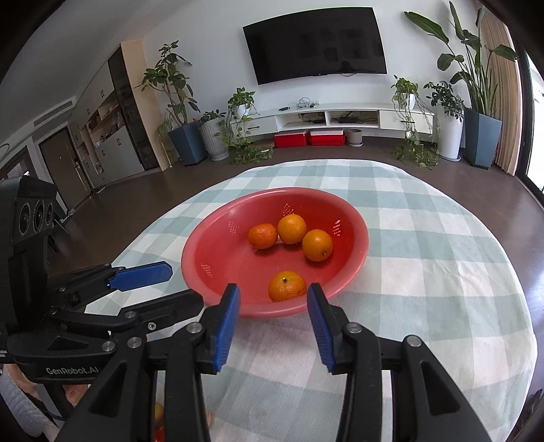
The distance from the camera to the spot at (210, 141) is 7.0 feet.
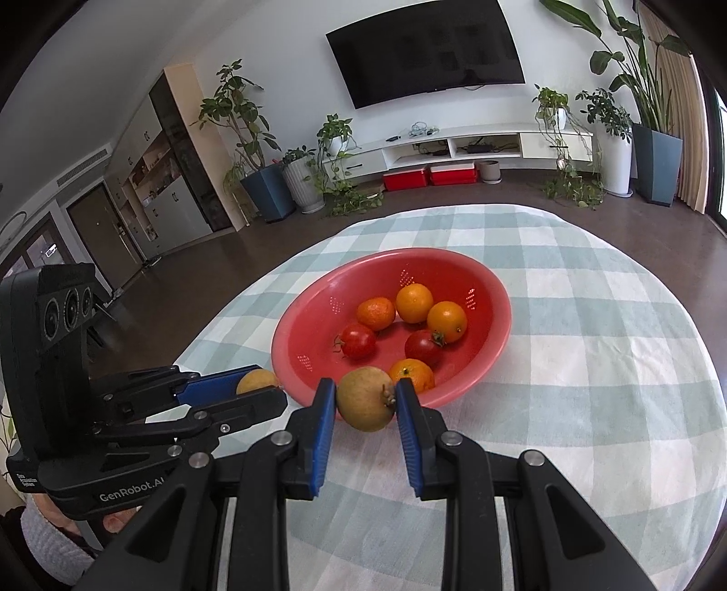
The distance from the camera to the spot at (261, 160) is 7.2 feet.
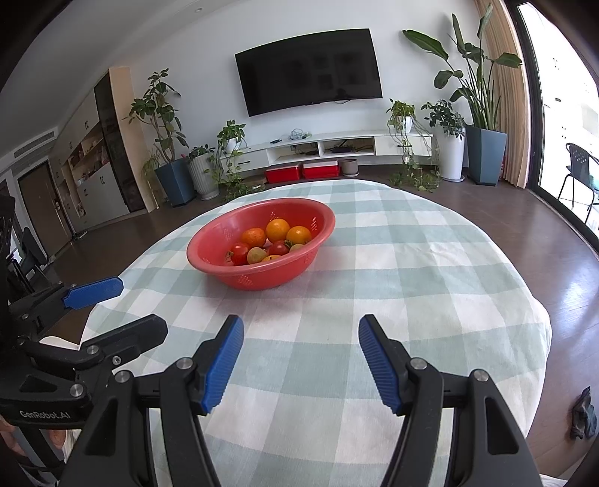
The distance from the camera to the spot at (347, 227) is 1.2 feet.
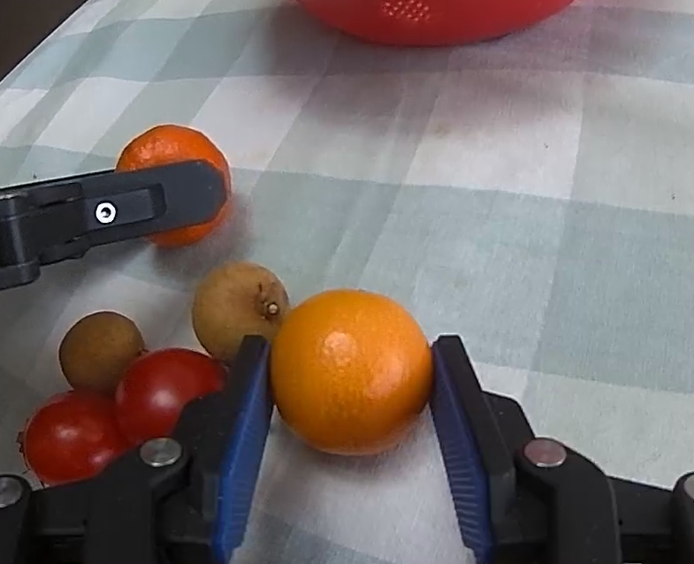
The distance from the camera to the spot at (644, 400) is 0.4 feet.
